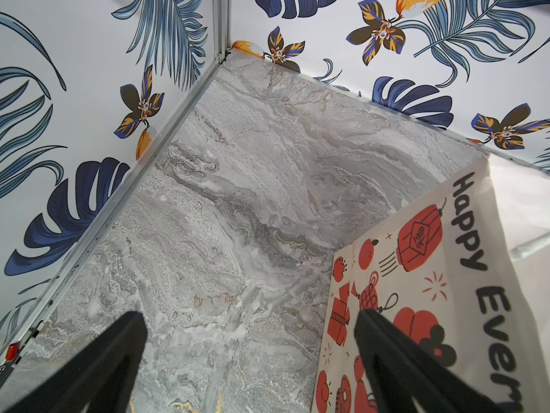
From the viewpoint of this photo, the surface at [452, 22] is 428 millimeters away.
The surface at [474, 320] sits 167 millimeters from the camera.
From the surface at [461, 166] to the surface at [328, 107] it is 303 millimeters.
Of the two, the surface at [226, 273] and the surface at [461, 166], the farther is the surface at [461, 166].
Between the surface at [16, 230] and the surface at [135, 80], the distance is 257 millimeters.
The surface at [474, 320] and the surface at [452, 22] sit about 491 millimeters from each other.
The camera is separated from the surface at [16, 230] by 250 millimeters.
